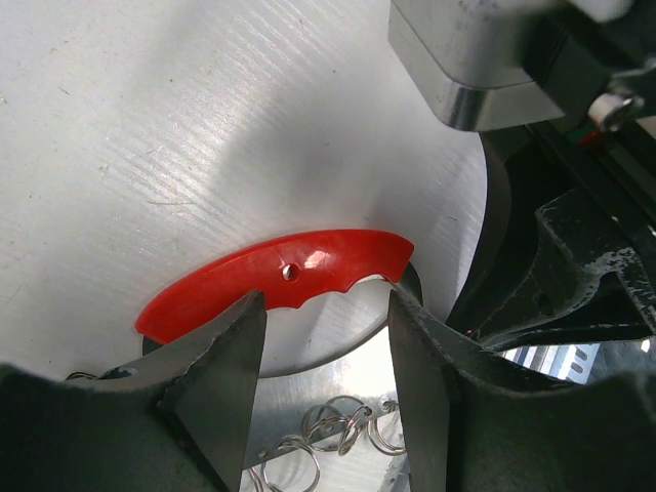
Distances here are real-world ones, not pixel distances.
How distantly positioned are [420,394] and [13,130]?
0.146m

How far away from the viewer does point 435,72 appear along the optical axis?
0.223 feet

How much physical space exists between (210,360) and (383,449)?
14.0 centimetres

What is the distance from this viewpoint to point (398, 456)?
0.644ft

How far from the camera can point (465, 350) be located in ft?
0.295

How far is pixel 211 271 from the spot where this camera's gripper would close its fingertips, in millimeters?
46

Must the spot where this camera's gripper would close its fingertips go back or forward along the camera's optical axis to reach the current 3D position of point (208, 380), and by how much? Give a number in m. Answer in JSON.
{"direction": "back", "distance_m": 0.070}

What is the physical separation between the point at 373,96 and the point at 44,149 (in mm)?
132

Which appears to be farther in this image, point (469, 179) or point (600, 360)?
point (600, 360)

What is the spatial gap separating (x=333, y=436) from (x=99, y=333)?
106 mm

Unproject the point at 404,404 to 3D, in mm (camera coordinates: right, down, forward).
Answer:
(22, 45, 117)

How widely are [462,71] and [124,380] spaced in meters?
0.073

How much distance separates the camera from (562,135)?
4.12 inches

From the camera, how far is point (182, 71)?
149 millimetres

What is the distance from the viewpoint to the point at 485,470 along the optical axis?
0.204ft

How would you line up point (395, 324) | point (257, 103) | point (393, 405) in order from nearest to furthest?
point (395, 324) < point (257, 103) < point (393, 405)

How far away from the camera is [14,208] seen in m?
0.128

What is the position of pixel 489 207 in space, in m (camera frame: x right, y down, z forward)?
(0.060, -0.016, 0.150)

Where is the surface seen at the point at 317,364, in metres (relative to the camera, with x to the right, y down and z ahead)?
(-0.005, 0.050, 0.175)

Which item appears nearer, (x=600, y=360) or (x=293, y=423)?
(x=293, y=423)

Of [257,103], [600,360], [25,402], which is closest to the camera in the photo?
[25,402]

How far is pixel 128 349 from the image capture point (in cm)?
14.3

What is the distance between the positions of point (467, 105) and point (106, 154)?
4.93 inches

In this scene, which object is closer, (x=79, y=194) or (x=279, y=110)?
(x=79, y=194)

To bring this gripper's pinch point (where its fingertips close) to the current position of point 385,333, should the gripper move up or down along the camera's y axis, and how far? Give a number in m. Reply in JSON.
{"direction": "down", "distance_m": 0.021}

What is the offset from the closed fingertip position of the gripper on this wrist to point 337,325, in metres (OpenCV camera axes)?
(0.004, 0.015, 0.029)

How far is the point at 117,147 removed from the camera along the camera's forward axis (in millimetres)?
140
